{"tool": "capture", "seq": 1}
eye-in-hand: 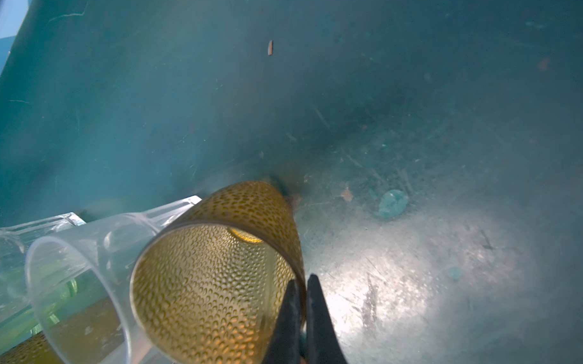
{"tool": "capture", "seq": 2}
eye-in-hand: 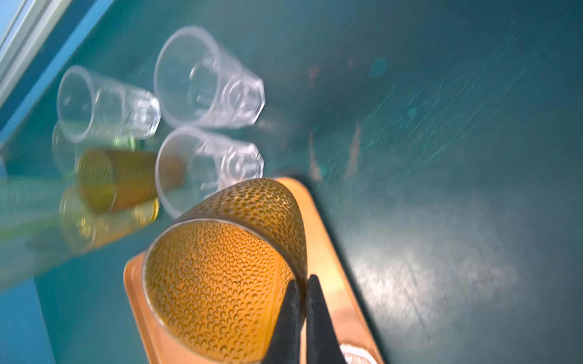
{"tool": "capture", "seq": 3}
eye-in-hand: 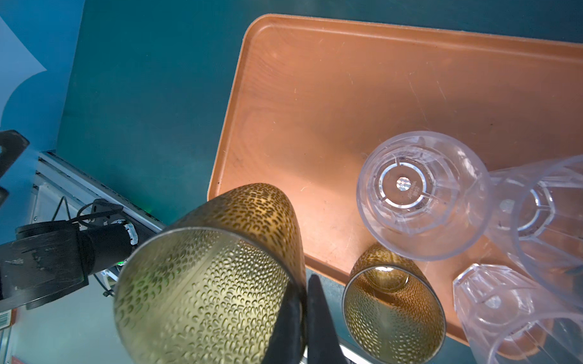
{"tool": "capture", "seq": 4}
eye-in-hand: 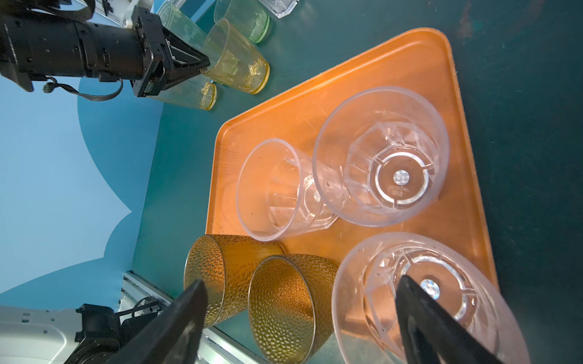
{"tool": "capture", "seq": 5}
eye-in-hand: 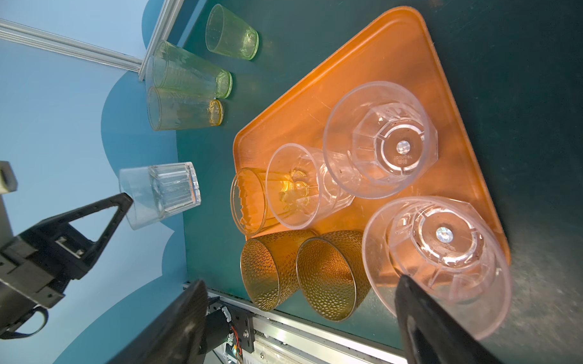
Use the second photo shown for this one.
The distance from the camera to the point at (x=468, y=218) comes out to 19.4 cm.
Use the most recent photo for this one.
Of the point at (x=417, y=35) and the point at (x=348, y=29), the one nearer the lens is the point at (x=417, y=35).
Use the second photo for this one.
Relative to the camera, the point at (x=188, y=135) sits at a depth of 20.7 cm.
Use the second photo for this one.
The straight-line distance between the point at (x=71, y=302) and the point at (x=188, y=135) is 57.1 cm.
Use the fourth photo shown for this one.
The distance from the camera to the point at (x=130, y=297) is 60.6 cm.
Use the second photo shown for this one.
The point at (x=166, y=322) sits 10.8 cm from the camera.
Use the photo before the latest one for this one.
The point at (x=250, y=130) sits 37.5 cm from the camera.
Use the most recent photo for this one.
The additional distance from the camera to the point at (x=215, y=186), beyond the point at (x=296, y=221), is 32.3 cm.
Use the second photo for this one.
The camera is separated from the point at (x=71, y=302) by 50.9 cm.
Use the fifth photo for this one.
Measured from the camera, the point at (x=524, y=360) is 17.8 cm away.
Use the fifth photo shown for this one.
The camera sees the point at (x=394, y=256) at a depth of 19.4 cm.
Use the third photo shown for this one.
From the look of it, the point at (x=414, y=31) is 21.9 cm from the camera.
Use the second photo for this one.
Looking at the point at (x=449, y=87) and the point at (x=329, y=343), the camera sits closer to the point at (x=329, y=343).
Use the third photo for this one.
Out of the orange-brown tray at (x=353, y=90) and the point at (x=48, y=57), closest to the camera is the orange-brown tray at (x=353, y=90).
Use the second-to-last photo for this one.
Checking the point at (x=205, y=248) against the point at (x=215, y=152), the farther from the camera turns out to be the point at (x=215, y=152).
